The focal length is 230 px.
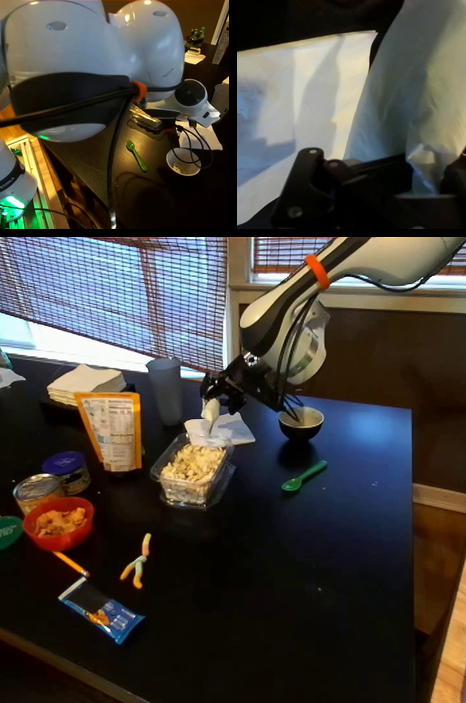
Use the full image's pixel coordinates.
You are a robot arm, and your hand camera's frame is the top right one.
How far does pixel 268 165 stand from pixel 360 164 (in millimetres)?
154

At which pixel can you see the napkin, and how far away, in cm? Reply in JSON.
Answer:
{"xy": [427, 83], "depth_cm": 11.2}

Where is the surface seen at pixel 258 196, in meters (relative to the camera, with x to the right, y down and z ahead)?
(-0.099, 0.088, 0.255)

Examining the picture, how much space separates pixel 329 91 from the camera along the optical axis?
0.235 metres

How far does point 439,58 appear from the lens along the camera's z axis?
11.2 cm

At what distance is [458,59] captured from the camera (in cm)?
11.1

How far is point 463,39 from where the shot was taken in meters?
0.111

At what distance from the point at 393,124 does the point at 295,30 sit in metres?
0.106

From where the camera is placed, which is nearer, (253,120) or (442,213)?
(442,213)

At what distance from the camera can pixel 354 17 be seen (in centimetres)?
20.4

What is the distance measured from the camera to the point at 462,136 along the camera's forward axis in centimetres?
11.0

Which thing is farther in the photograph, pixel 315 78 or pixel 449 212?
pixel 315 78

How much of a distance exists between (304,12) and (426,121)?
0.401ft

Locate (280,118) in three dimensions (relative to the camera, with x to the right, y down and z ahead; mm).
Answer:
(-65, 4, 216)

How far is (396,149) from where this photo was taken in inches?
5.26

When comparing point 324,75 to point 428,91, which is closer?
point 428,91

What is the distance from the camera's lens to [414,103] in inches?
4.58

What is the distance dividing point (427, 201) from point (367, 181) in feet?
0.085
